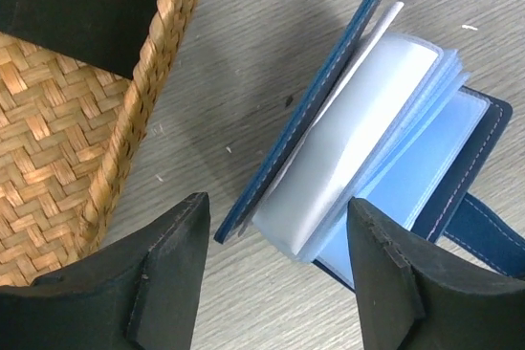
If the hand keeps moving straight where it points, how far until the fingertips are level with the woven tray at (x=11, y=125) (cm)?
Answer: Roughly 3.9 centimeters.
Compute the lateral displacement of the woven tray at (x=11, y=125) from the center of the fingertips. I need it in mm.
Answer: Around 111 millimeters to the left.
